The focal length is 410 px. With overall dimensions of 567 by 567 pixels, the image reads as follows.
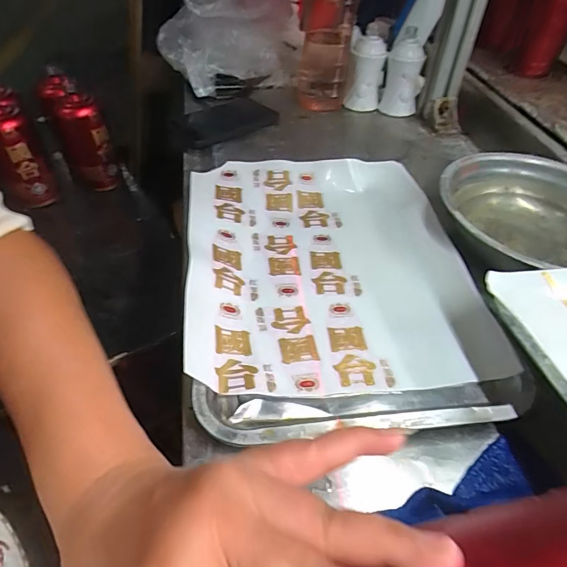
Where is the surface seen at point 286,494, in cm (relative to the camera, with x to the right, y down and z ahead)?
(0.1, 8.3, 16.2)

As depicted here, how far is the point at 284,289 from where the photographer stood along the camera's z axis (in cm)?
39.1

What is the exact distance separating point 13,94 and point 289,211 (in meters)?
0.655

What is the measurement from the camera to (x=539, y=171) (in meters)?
0.482

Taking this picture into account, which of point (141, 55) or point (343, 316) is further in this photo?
point (141, 55)

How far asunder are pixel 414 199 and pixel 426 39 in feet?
1.745

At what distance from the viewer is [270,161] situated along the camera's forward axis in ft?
1.654

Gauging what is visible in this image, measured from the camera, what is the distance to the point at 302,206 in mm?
482

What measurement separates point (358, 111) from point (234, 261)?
420 mm

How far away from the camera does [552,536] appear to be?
0.154 m

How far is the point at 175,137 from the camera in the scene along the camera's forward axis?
1302mm

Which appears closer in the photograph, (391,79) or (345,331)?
(345,331)

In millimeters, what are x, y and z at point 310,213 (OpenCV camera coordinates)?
(32, -81, 476)

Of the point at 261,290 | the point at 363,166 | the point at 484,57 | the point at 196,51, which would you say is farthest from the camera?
the point at 484,57

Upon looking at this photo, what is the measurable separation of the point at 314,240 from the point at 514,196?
0.258 m

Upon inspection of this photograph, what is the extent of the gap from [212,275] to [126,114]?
46.79 inches

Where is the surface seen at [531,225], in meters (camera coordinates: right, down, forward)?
(0.288, -0.067, 0.477)

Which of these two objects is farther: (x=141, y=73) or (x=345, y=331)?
(x=141, y=73)

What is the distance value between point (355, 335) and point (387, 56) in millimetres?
506

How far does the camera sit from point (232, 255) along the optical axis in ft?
1.344

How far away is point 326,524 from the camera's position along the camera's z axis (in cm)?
15.5

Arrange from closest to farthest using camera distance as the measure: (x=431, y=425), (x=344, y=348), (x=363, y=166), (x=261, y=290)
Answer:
(x=431, y=425) < (x=344, y=348) < (x=261, y=290) < (x=363, y=166)

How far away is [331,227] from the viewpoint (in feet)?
1.513
